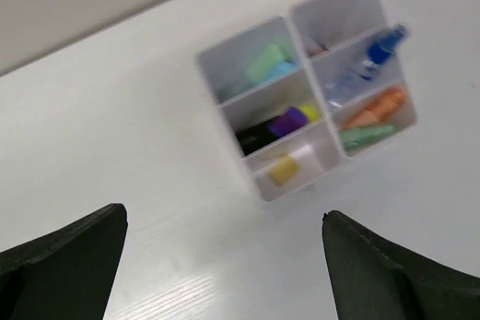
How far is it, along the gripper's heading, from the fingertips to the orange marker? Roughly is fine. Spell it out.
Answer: Twenty-two centimetres.
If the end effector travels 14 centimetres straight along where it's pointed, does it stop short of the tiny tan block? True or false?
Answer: True.
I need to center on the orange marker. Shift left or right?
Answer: Right.
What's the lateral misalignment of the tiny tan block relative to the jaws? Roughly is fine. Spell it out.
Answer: Right six centimetres.
